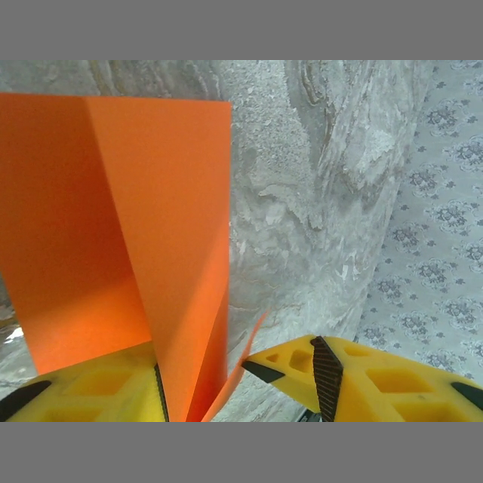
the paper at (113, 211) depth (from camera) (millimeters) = 94
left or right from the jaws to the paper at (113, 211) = left
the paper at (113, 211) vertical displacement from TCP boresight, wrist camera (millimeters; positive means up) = +40
